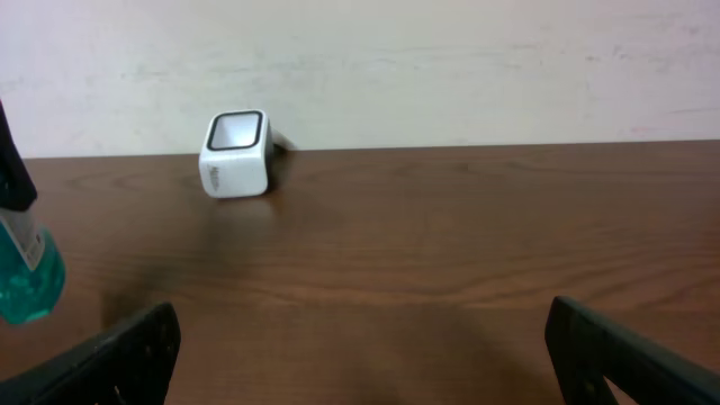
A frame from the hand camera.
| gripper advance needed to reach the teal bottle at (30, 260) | 5.0 in |
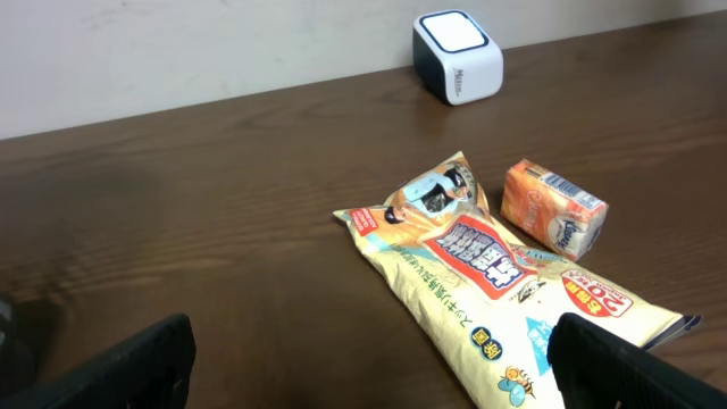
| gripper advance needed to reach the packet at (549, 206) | 6.9 in |
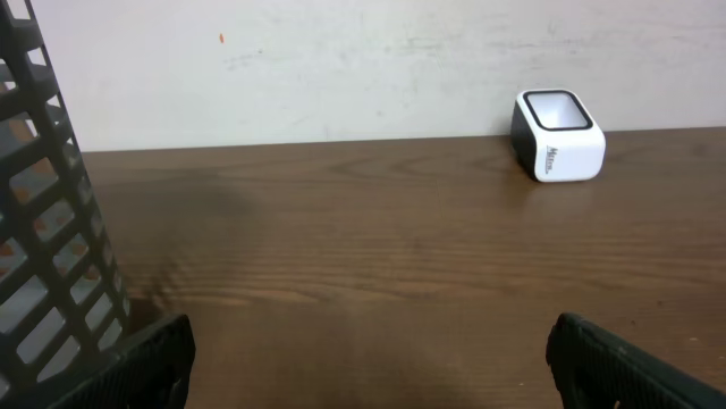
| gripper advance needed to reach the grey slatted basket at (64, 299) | 3.0 in |
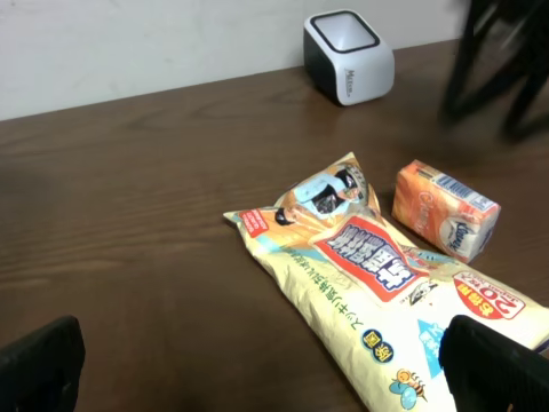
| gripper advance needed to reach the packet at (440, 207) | 6.9 in |
